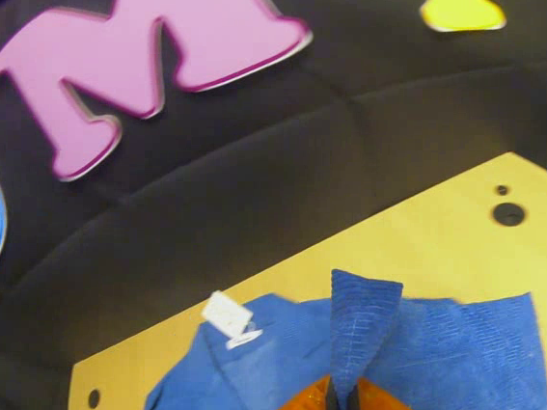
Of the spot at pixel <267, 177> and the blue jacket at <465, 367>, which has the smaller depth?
The blue jacket at <465, 367> is nearer the lens.

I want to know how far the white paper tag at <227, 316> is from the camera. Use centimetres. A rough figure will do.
Depth: 44 centimetres.

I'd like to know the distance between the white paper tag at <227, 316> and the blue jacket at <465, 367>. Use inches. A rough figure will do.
Close to 13 inches.

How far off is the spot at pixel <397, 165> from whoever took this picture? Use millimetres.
442 millimetres.

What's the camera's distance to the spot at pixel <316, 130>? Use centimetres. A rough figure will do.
I'd say 38 centimetres.

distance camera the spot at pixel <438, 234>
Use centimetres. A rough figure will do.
The camera is 40 centimetres from the spot at pixel <438, 234>.

